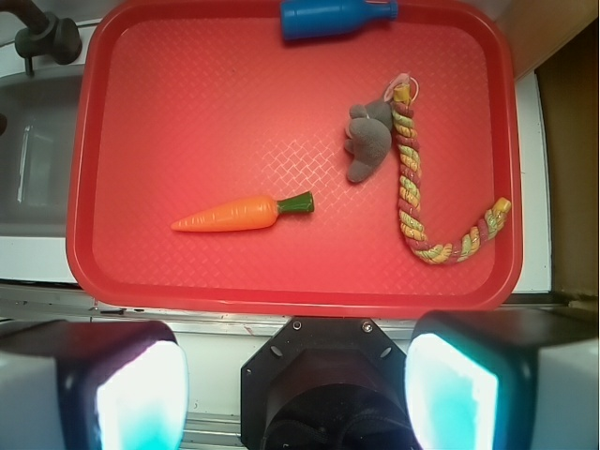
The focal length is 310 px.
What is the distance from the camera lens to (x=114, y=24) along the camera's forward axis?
289mm

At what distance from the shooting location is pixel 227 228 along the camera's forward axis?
0.273 meters

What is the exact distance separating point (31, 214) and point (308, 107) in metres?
0.299

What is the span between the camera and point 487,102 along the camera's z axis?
11.25 inches

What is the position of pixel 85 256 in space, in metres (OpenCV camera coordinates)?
(-0.185, 0.025, 0.279)

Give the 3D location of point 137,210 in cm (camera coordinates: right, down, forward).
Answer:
(-14.0, -1.8, 28.9)

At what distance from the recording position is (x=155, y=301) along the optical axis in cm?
27.3

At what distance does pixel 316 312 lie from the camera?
0.268m

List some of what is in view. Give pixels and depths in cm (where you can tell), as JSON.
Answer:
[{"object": "multicoloured twisted rope toy", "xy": [410, 187]}, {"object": "red tray", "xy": [187, 113], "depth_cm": 29.4}, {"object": "blue toy bottle", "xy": [334, 17], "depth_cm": 26.9}, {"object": "carrot", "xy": [241, 214], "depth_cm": 26.7}, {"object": "small grey plush animal", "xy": [367, 142], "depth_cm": 24.3}]

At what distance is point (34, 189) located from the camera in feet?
0.980

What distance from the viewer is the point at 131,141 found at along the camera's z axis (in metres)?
0.294

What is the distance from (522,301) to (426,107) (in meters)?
0.209

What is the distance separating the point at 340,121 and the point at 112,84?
229mm

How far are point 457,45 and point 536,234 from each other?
0.202 meters

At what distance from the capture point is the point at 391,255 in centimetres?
28.2
